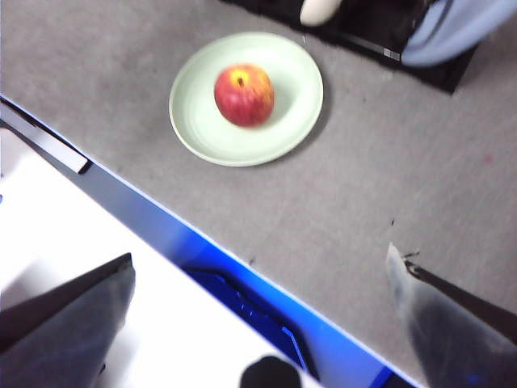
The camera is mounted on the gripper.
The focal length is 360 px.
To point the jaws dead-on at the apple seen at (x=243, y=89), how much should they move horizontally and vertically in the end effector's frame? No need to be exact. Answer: 2 centimetres to the left, 3 centimetres up
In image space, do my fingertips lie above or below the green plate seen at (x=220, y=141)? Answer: below
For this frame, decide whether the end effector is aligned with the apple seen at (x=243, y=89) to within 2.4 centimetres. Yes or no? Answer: no
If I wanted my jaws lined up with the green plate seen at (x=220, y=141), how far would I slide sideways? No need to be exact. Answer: 6 centimetres to the left
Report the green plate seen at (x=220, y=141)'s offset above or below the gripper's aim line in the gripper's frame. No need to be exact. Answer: 4 centimetres down
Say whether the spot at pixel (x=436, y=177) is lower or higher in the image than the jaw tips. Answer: higher
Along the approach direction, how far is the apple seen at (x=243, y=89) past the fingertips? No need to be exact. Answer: approximately 31 centimetres
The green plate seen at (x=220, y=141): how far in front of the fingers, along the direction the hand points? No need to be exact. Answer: approximately 35 centimetres
